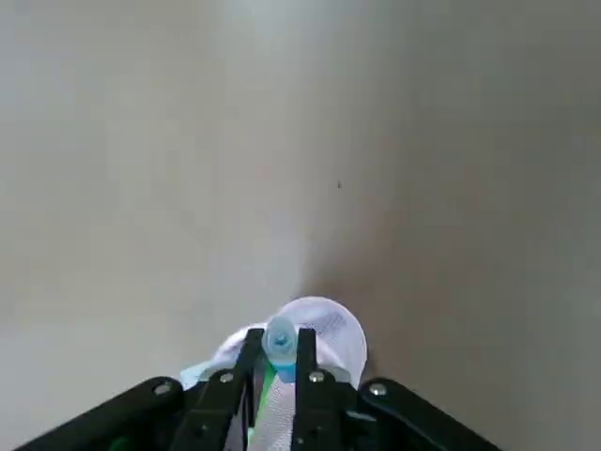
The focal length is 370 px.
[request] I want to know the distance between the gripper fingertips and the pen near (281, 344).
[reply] I'd put it at 1.0 cm.
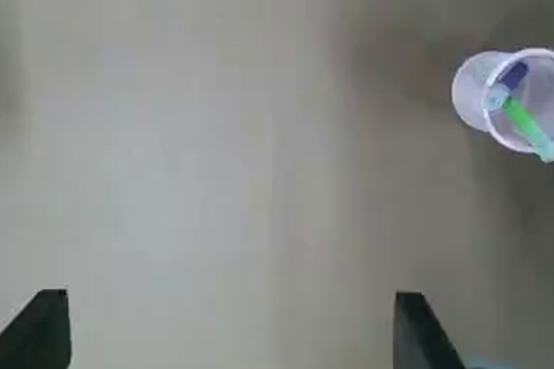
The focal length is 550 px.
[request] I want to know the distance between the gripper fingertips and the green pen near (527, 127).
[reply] I'd put it at 40.2 cm.
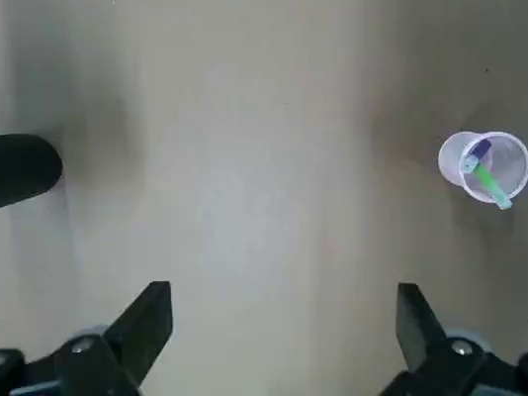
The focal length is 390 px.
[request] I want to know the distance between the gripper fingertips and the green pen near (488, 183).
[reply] I'd put it at 40.8 cm.
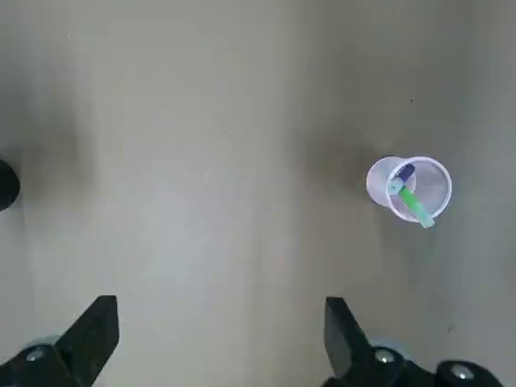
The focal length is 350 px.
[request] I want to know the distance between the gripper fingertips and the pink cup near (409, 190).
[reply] I'd put it at 42.6 cm.
